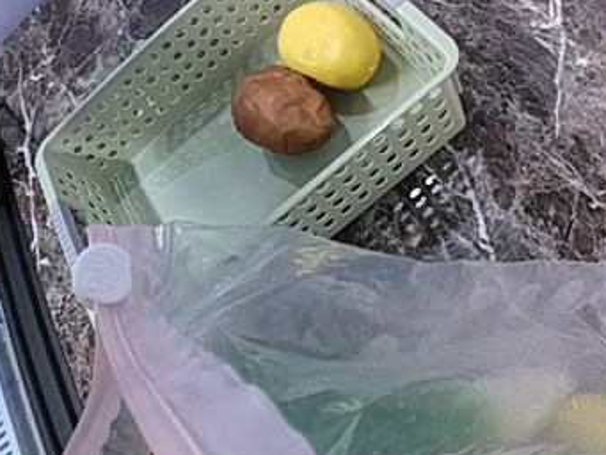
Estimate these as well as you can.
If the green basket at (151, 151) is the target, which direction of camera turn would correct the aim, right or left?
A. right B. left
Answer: B
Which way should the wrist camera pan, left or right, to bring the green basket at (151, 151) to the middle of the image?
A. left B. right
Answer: A
